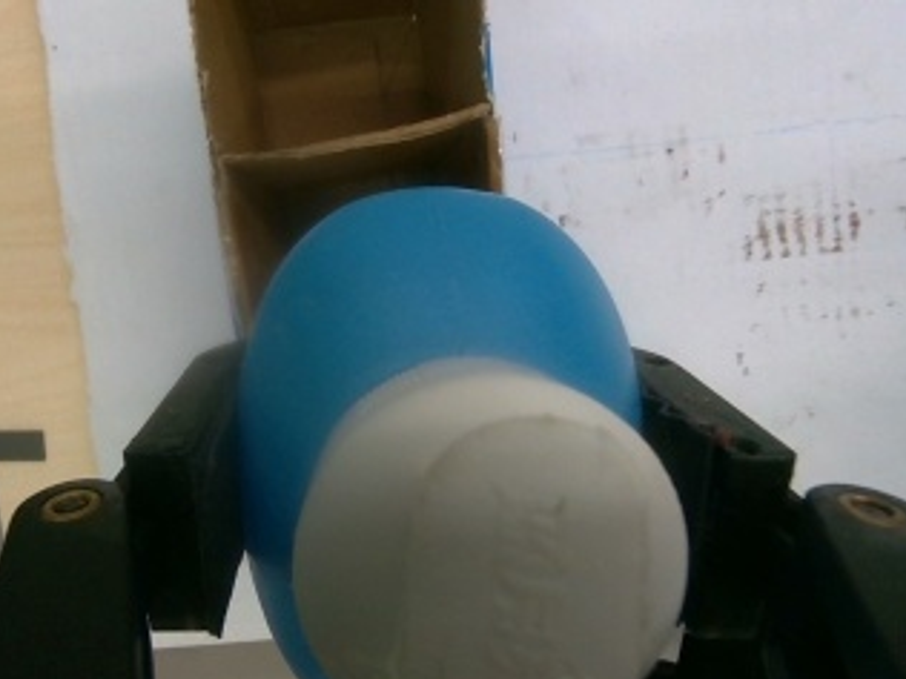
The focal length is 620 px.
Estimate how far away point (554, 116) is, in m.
0.371
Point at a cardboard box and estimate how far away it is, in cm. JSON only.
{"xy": [348, 107], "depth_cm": 36.6}
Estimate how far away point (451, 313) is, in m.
0.076
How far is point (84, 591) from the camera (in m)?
0.056
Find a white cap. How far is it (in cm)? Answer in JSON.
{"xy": [491, 540], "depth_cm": 5.3}
